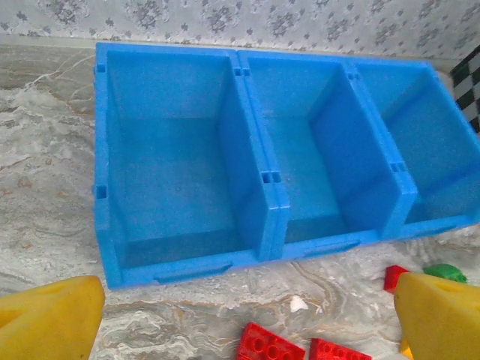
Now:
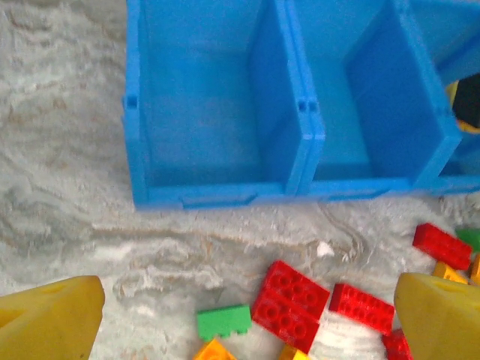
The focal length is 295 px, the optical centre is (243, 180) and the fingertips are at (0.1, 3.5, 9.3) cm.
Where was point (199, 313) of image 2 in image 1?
out of view
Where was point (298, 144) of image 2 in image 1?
[266, 214]
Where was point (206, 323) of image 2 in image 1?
out of view
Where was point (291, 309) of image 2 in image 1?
out of view
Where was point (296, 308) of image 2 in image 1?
out of view
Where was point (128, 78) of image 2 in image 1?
[97, 167]
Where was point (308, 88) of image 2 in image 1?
[271, 160]
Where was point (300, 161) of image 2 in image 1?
[269, 230]
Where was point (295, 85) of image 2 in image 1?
[258, 158]
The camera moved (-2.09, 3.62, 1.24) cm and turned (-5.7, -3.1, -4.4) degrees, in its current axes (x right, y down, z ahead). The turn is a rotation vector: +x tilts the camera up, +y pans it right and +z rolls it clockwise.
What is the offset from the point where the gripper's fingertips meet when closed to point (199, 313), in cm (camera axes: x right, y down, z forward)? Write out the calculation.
Same point in image 1: out of view, so can't triangulate
Estimated depth ~ 26.7 cm
Right of the camera = (x - centre x) * depth / focal length = (199 - 243) * 26.7 / 295 = -4.0 cm
Down from the camera = (y - centre y) * depth / focal length = (313 - 180) * 26.7 / 295 = 12.0 cm
Offset = (right, down, depth) - fingertips = (-4.0, 12.0, 26.7) - (0.1, 3.5, 9.3) = (-4.1, 8.5, 17.4) cm
Would closing now pinch that exact spot? no
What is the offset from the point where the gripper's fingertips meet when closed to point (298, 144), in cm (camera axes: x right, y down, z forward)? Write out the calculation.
Same point in image 1: (266, 214)
Lens distortion: small
Corrected for the turn = (266, 214) rotated by (5.7, 3.1, 4.4) degrees = (280, 187)
Parallax in y = 187 - 144 = 43 px
Pixels from centre = 187 - 180 = 7 px
Depth = (focal length * move down - pixels from centre * move ahead) / parallax = (295 * 3.62 - 7 * 1.24) / 43 = (1067.9 - 8.68) / 43 = 1059.22 / 43 = 24.6 cm
Right of the camera = (x - centre x) * depth / focal length = (298 - 243) * 24.6 / 295 = 4.6 cm
Down from the camera = (y - centre y) * depth / focal length = (144 - 180) * 24.6 / 295 = -3.0 cm
Offset = (right, down, depth) - fingertips = (4.6, -3.0, 24.6) - (0.1, 3.5, 9.3) = (4.5, -6.5, 15.3) cm
Would closing now pinch that exact spot? no
